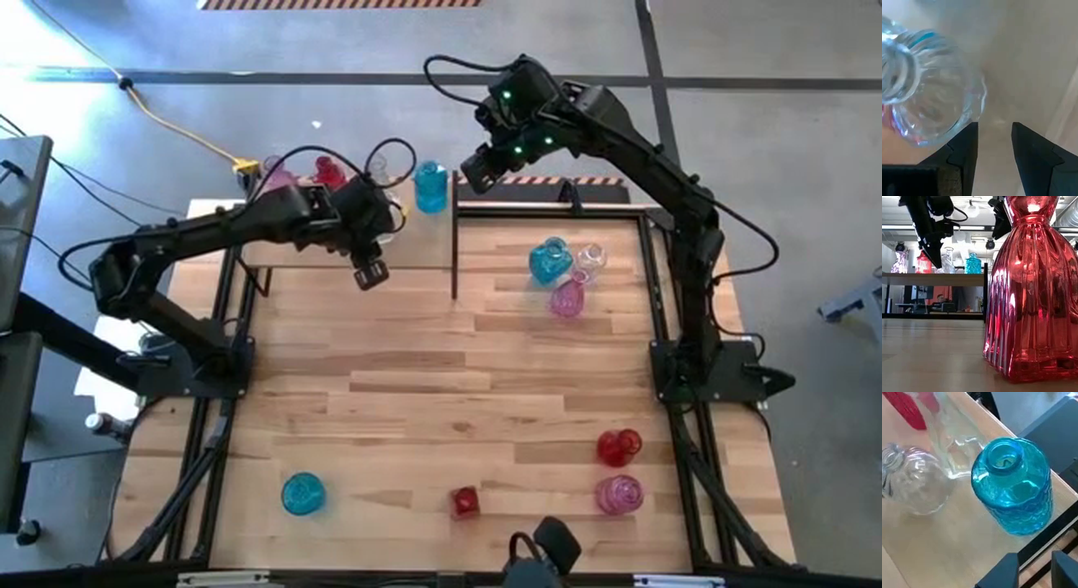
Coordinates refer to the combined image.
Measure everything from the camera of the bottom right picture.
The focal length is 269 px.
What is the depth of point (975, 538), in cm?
28.5
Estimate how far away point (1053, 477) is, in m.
0.29
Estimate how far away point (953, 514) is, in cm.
29.8
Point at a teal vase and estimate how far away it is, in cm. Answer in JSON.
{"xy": [1012, 484], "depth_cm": 19.5}
